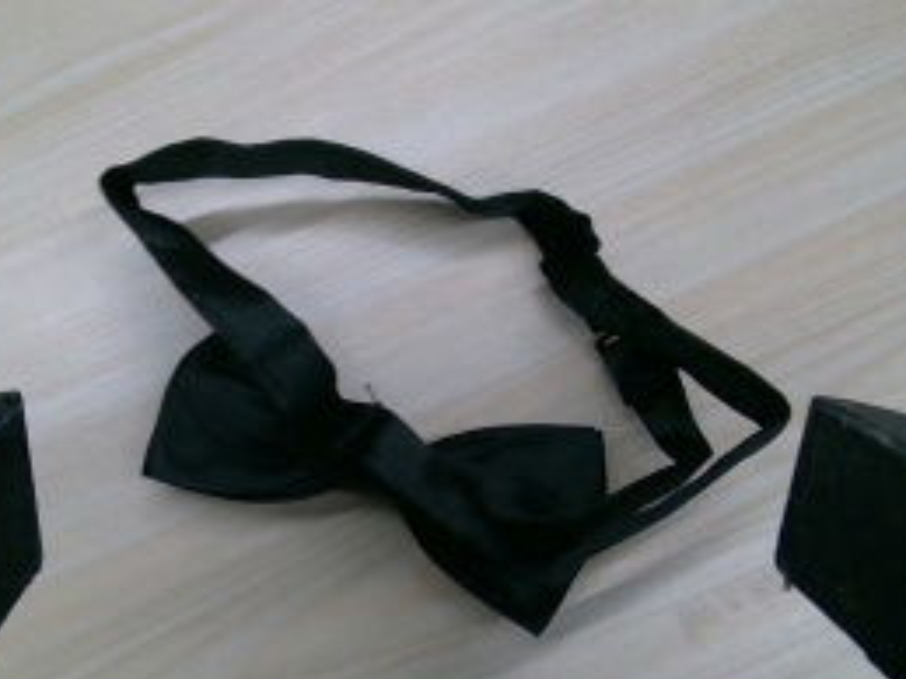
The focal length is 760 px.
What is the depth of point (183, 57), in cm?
20.2
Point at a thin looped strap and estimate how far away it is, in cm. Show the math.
Pixel: (512, 512)
Edge pixels: (150, 254), (711, 482)
Size in the image = √((711 − 150)² + (482 − 254)²) = 606 px
Physical size ≈ 12.7 cm
Depth = focal length × physical size / size in the image = 760 × 12.7 / 606 = 15.9 cm
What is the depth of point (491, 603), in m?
0.17
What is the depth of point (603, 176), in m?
0.19
